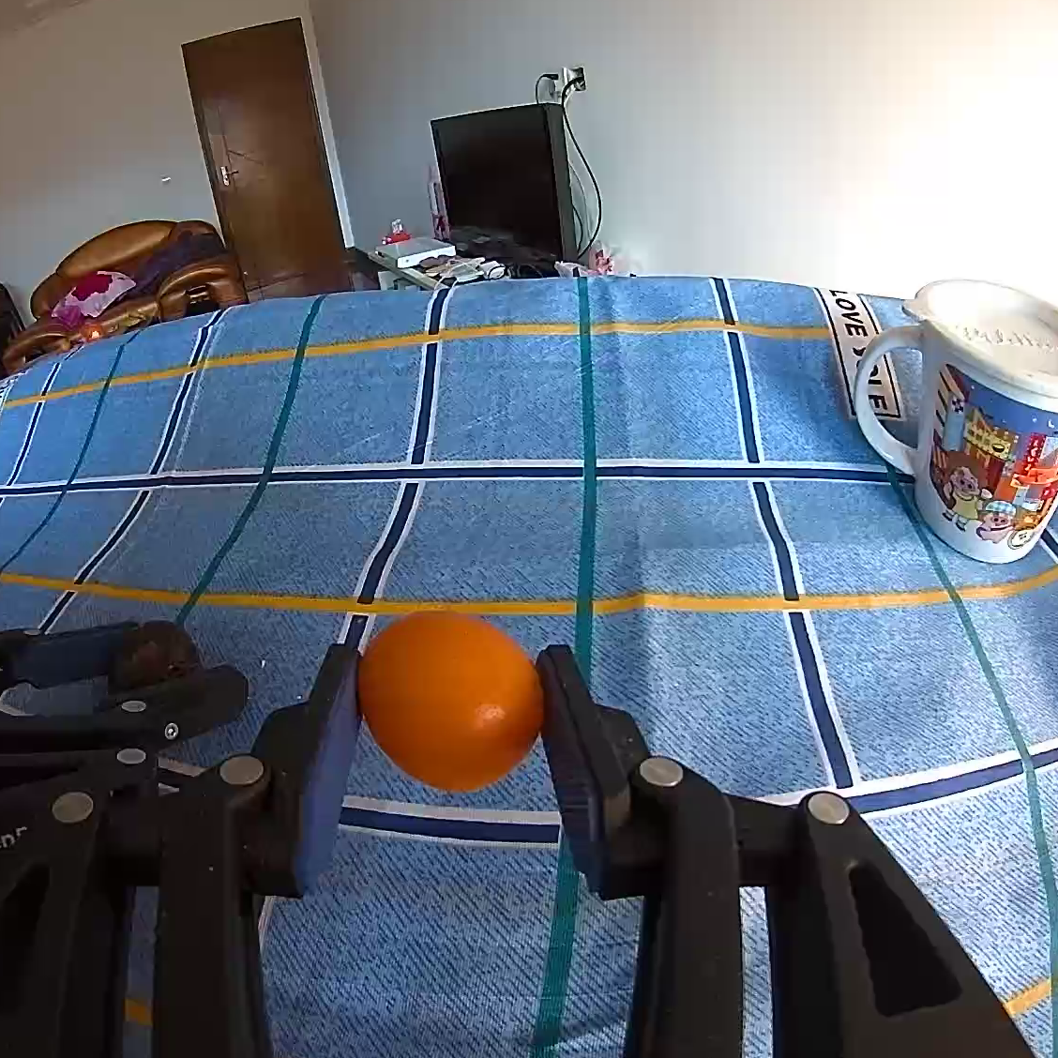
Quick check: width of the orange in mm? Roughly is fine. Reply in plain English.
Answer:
A gripper closing on the orange needs an opening of about 34mm.
